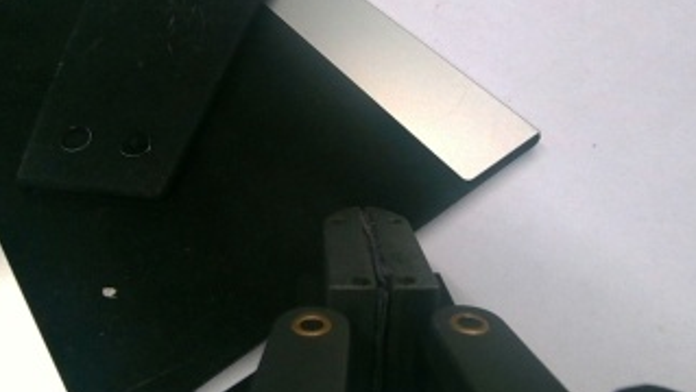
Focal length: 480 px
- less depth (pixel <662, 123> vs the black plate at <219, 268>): The black plate at <219, 268>.
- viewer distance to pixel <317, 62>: 15.3 centimetres.
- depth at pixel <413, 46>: 16.0 centimetres.
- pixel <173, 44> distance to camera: 14.0 centimetres.
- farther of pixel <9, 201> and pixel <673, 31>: Pixel <673, 31>.
